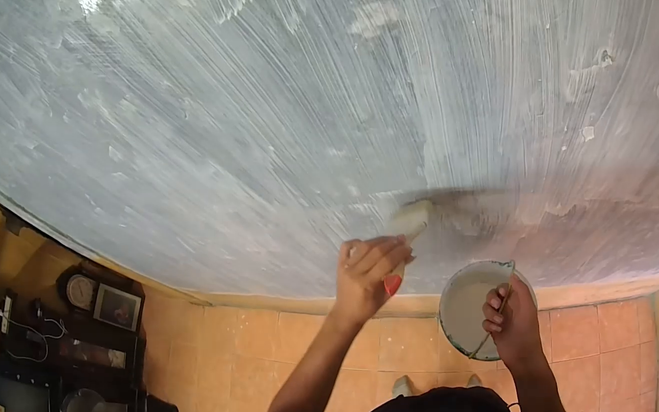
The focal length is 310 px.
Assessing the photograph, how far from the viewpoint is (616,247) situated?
554mm

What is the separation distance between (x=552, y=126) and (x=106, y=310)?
262.5cm

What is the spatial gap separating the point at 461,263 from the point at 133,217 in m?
0.876

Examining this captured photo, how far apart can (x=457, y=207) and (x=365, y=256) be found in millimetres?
215

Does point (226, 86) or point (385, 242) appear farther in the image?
point (385, 242)

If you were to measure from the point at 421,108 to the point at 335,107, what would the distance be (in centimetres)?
9.7

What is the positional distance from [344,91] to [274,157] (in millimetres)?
161

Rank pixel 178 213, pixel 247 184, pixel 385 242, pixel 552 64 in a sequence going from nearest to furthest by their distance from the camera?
1. pixel 552 64
2. pixel 385 242
3. pixel 247 184
4. pixel 178 213

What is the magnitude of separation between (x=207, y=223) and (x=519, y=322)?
2.143 ft

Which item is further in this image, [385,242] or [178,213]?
[178,213]

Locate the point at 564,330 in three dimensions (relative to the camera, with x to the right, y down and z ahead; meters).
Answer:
(1.205, 0.636, 1.152)

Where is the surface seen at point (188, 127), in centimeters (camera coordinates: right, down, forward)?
(-19.9, -11.2, 39.0)

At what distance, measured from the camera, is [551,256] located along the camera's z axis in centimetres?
65.1

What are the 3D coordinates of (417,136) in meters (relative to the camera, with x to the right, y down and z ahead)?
(0.109, -0.088, 0.367)

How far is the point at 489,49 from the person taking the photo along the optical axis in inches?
9.37

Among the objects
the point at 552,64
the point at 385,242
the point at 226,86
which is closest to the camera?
the point at 552,64

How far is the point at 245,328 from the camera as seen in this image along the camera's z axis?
1.711 m

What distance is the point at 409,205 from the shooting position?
0.502m

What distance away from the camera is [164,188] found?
0.548 meters

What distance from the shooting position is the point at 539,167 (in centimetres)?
37.0

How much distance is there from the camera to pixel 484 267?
0.490 metres

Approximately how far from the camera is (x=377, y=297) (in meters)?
0.382

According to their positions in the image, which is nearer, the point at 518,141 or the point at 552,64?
the point at 552,64
